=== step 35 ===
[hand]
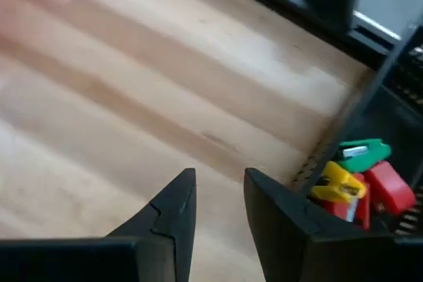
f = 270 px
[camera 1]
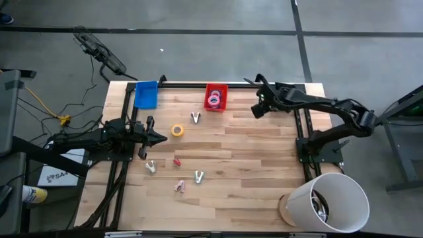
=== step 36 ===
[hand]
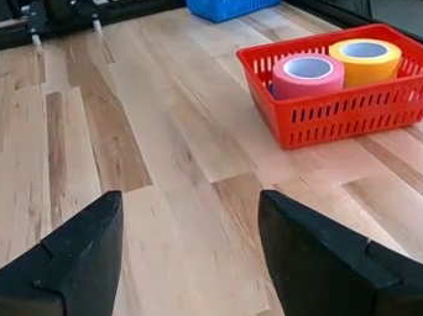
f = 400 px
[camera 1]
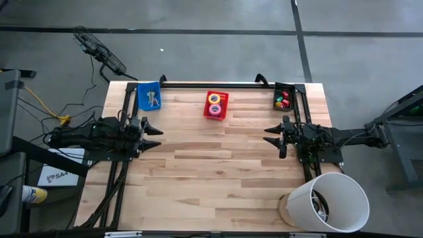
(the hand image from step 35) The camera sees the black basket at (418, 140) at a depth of 22.6 cm.
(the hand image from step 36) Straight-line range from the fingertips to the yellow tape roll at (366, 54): 32.8 cm.
